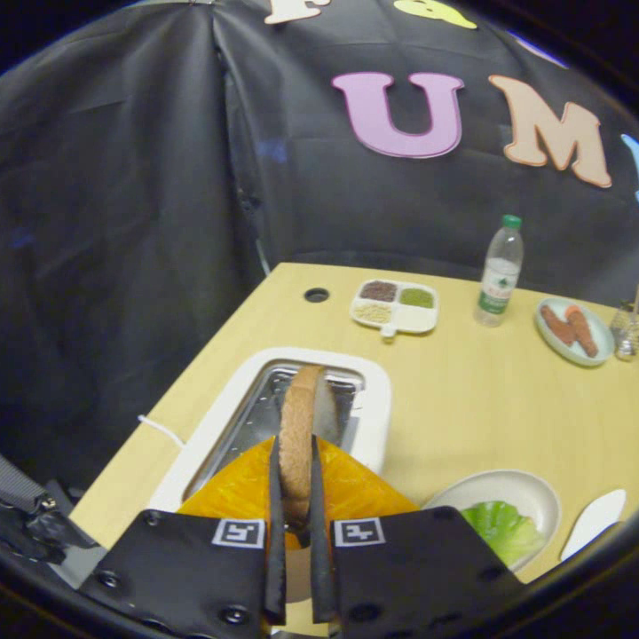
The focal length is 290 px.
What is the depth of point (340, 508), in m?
0.079
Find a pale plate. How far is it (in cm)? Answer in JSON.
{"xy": [515, 486], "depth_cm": 21.3}
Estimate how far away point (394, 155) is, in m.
0.576
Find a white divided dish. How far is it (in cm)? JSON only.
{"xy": [408, 318], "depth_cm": 50.4}
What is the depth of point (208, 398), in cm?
40.7
